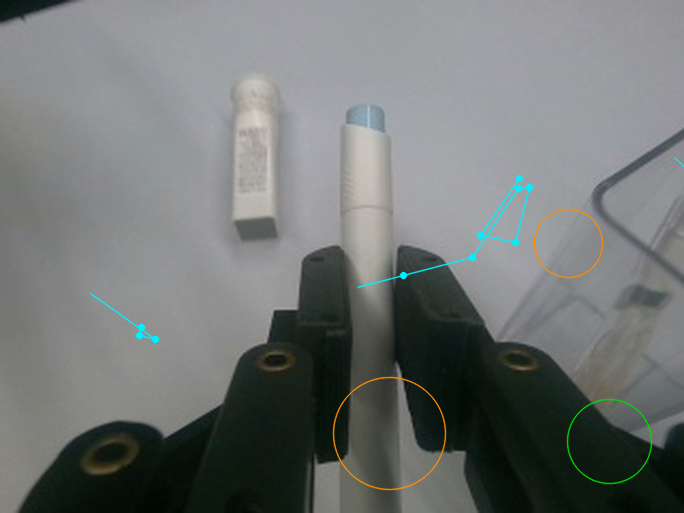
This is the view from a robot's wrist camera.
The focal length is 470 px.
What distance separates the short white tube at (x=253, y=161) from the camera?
~21.5 cm
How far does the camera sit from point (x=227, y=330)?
~19.2 cm
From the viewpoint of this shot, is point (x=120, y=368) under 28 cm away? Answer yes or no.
Yes
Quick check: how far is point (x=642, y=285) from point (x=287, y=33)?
~27.3 cm
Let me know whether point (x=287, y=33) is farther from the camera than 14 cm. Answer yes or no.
Yes
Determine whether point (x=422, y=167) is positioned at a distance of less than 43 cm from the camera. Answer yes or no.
Yes
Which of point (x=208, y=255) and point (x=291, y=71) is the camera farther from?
Point (x=291, y=71)
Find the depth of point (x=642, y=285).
~9.8 cm
